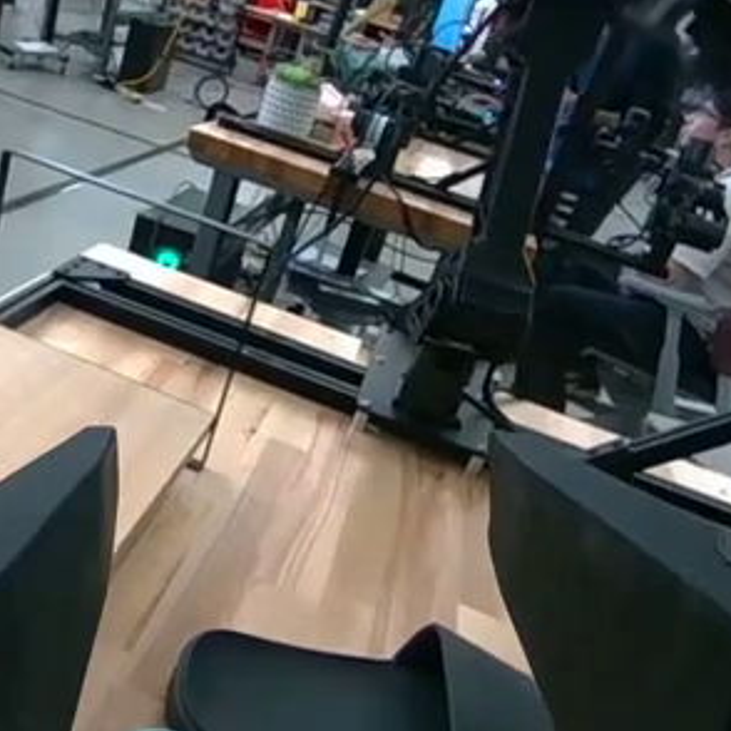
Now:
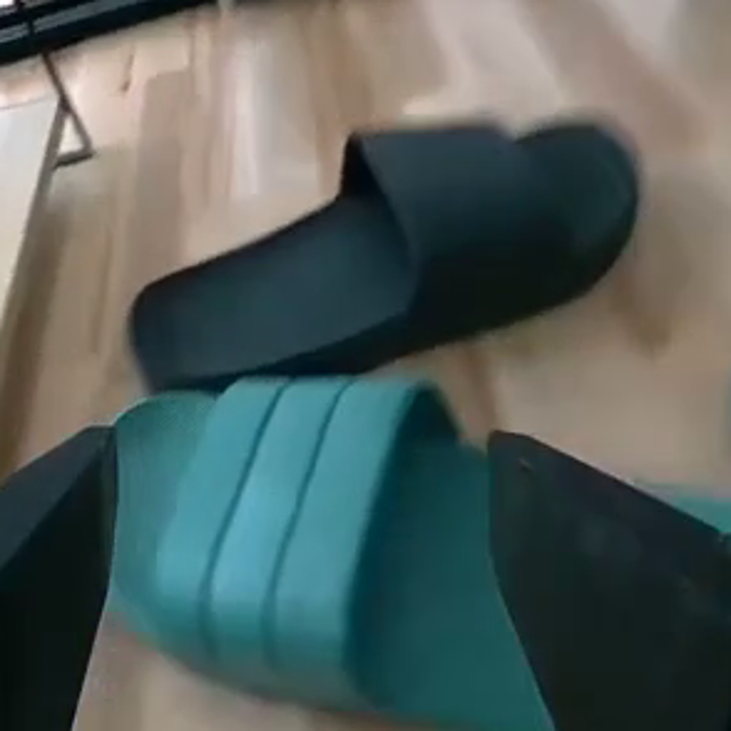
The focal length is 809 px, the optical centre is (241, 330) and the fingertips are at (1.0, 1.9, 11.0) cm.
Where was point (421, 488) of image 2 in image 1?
out of view
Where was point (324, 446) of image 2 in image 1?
out of view
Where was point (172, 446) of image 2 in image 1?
out of view
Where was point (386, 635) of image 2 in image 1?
out of view
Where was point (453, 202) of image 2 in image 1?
out of view
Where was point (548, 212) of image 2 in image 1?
out of view
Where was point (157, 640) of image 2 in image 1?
out of view
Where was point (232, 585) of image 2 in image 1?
out of view
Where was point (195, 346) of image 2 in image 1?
[222, 709]
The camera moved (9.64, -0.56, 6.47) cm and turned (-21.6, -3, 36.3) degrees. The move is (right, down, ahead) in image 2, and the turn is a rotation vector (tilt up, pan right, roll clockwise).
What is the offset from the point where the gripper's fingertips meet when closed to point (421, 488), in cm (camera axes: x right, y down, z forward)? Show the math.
Match in image 1: out of view, so can't triangulate
Depth ≈ 26.2 cm
Right of the camera = (x - centre x) · depth / focal length = (421 - 241) · 26.2 / 809 = 5.8 cm
Down from the camera = (y - centre y) · depth / focal length = (488 - 330) · 26.2 / 809 = 5.1 cm
From the fingertips = (right, down, depth) - fingertips = (5.8, 5.1, 26.2) - (1.0, 1.9, 11.0) = (4.8, 3.2, 15.2) cm
Is that point where the fingertips would close? no
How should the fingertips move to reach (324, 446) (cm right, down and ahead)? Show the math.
Match in image 1: out of view, so can't triangulate
Depth ≈ 25.8 cm
Right of the camera = (x - centre x) · depth / focal length = (324 - 241) · 25.8 / 809 = 2.6 cm
Down from the camera = (y - centre y) · depth / focal length = (446 - 330) · 25.8 / 809 = 3.7 cm
From the fingertips = (right, down, depth) - fingertips = (2.6, 3.7, 25.8) - (1.0, 1.9, 11.0) = (1.6, 1.8, 14.8) cm
Is that point where the fingertips would close? no
